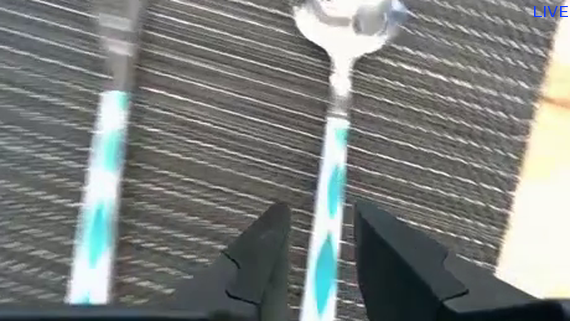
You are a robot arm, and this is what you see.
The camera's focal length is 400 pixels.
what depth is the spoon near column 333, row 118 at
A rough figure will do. 16 cm.
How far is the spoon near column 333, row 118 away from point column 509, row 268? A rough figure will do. 9 cm.
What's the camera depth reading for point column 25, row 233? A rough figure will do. 16 cm.
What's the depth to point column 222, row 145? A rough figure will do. 16 cm.
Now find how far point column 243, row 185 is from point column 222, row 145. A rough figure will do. 2 cm.
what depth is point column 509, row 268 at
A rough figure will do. 16 cm.
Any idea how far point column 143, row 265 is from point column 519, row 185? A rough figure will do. 15 cm.
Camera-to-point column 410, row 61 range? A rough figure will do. 16 cm.
